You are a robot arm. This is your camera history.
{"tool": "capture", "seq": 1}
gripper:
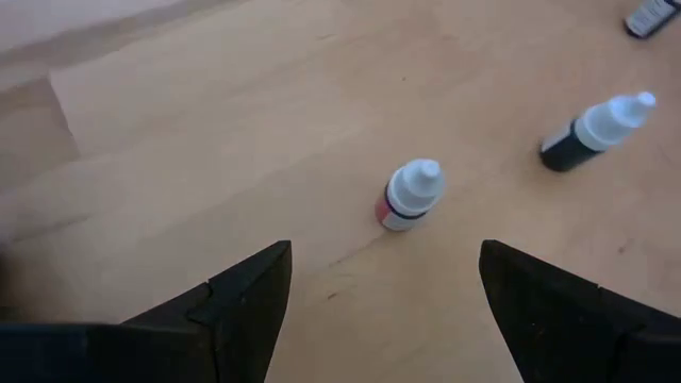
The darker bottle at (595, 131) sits 135 mm from the camera.
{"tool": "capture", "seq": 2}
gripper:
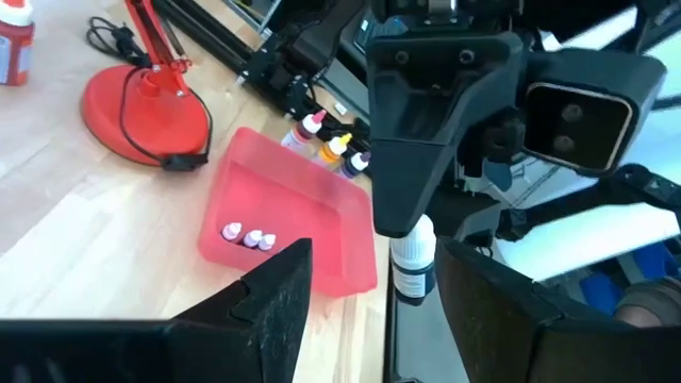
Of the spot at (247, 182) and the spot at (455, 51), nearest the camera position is the spot at (455, 51).
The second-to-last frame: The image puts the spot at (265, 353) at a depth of 83 mm.
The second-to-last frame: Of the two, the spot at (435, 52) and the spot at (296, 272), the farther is the spot at (435, 52).
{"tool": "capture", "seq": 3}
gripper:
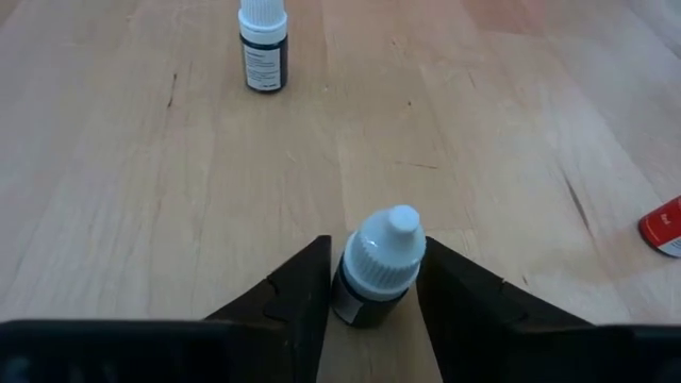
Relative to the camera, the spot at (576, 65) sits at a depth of 164 mm.
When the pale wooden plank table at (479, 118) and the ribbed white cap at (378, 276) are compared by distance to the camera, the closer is the ribbed white cap.
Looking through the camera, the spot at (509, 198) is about 113 mm away.
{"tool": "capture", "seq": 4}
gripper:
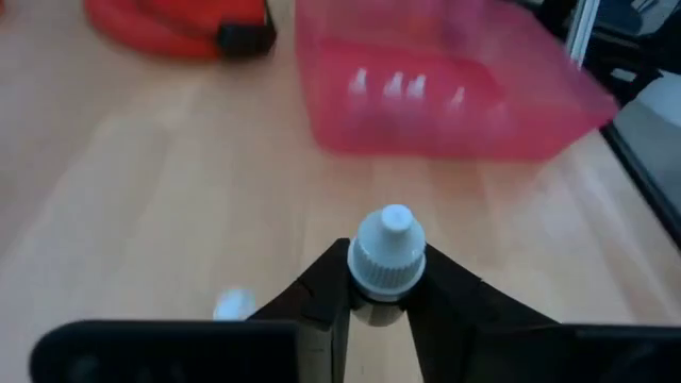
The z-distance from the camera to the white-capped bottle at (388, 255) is 77 mm.
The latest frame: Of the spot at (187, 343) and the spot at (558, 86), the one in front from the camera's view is the spot at (187, 343).
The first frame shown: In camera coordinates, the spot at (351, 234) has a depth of 149 mm.
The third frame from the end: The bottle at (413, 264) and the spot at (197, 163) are 390 mm apart.
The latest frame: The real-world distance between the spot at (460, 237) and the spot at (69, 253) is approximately 230 mm.
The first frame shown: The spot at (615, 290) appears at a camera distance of 155 mm.
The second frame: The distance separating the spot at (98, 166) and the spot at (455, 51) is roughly 413 mm.
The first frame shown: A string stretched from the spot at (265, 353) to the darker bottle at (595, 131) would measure 144 mm.
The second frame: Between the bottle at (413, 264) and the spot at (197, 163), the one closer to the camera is the bottle at (413, 264).
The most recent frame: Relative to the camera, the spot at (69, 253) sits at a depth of 169 mm.
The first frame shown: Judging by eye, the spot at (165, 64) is 163 mm from the camera.
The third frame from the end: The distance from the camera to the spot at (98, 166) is 388 mm.
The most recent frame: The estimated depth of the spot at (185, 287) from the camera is 174 mm.
